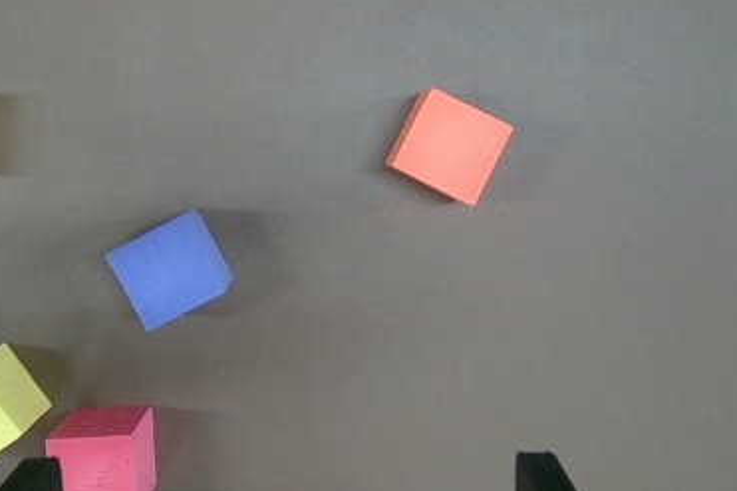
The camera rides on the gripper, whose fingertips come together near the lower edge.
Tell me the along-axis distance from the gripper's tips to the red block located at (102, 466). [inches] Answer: 13.6in.
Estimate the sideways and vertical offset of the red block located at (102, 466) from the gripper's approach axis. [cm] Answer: Left: 15.0cm, down: 17.2cm.
